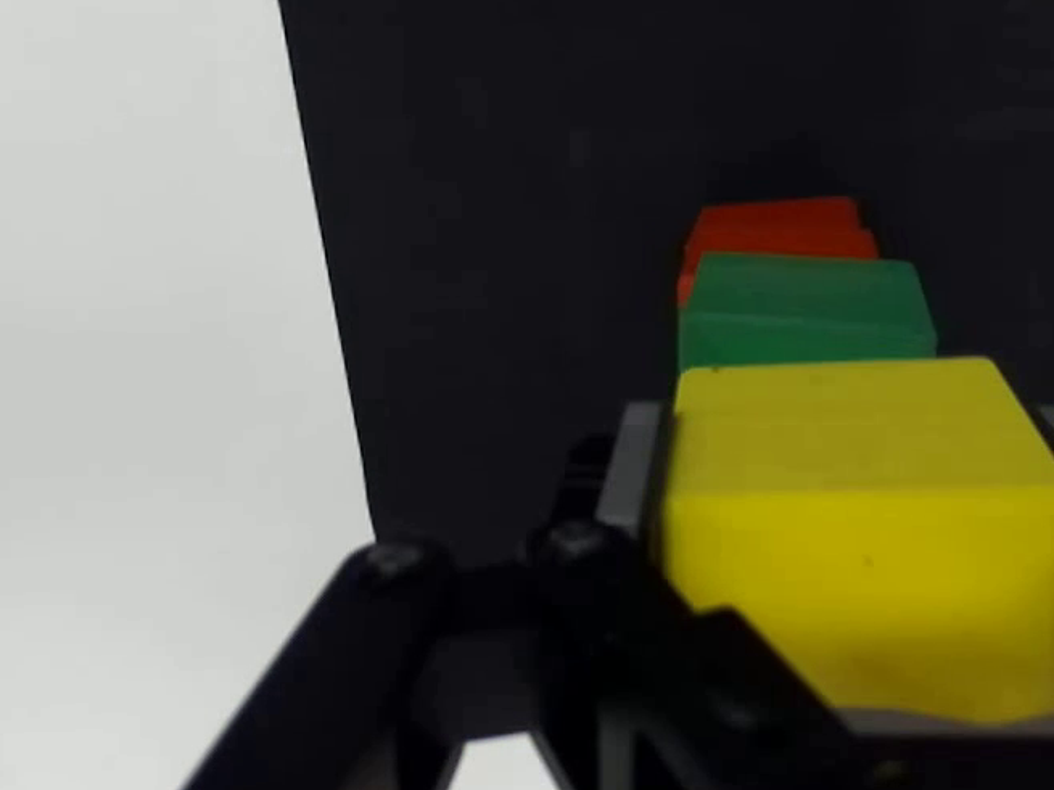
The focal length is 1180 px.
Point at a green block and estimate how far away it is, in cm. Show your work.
Position in the image: (781, 308)
Edge pixels: (683, 312), (924, 299)
Span in pixels = √((924 − 683)² + (312 − 299)²) = 241 px
Real span ≈ 5.0 cm
Distance from the camera = focal length × real span ÷ span in pixels = 1180 × 5.0 ÷ 241 = 24.5 cm
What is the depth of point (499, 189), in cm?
39.7
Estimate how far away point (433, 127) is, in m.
0.39
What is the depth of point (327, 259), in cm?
41.7
